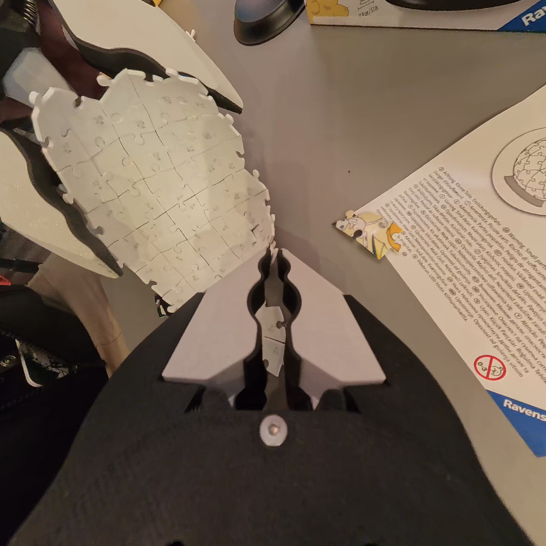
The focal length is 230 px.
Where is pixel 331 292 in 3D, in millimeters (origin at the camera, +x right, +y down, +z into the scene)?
(25, 8, 97)

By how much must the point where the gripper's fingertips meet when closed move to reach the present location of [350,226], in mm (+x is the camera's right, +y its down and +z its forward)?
(51, -16, 0)

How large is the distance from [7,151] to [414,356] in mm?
189

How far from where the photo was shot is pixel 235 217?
18.4 centimetres

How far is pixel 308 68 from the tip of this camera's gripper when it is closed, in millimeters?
170

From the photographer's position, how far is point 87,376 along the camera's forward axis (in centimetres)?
22.8

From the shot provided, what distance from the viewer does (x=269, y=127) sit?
0.20 meters

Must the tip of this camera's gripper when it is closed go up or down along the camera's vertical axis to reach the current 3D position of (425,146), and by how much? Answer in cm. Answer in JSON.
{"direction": "up", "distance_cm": 6.6}

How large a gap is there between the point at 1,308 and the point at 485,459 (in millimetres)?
394

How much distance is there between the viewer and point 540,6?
0.12 metres

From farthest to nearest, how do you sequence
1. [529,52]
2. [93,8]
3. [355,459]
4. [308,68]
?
[308,68], [529,52], [93,8], [355,459]

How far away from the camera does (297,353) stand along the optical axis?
7.1cm

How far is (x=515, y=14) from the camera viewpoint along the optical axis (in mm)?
129

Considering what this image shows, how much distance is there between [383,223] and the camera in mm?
149

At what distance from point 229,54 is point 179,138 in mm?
184

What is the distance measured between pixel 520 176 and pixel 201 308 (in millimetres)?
175

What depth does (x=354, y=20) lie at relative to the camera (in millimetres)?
180

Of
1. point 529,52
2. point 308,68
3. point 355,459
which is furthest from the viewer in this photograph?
point 308,68

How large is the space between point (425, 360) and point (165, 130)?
0.658ft

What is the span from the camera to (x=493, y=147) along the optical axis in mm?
129

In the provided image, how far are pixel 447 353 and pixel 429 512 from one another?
0.351 ft

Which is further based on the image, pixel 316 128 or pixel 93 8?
pixel 316 128

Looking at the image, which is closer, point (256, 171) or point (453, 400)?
point (453, 400)

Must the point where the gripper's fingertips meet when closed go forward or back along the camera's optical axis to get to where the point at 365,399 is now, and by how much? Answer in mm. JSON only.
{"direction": "back", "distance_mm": 93}

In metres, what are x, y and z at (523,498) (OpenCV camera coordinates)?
(0.111, 0.100, 0.102)

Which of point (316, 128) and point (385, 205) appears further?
point (316, 128)

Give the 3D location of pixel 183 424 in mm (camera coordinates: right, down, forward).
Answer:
(-20, 33, 50)
